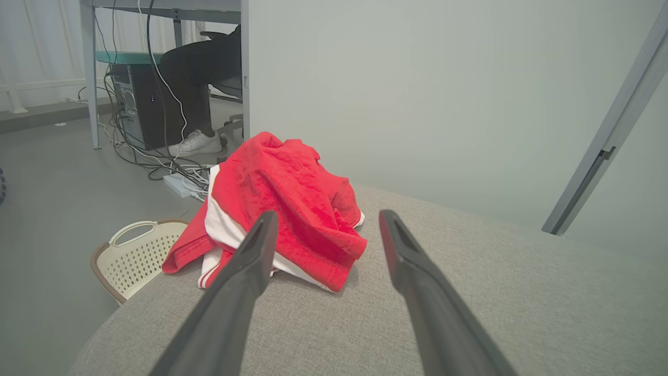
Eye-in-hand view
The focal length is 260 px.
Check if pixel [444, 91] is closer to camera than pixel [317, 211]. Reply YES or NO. NO
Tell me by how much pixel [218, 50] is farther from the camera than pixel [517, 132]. Approximately 72.5 centimeters
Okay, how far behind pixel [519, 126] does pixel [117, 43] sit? Approximately 127.9 centimeters
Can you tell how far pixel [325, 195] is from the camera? Approximately 29.6 centimeters
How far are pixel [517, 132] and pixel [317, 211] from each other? Approximately 64.6 centimeters
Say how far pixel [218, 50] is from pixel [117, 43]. Approximately 128.1 centimeters
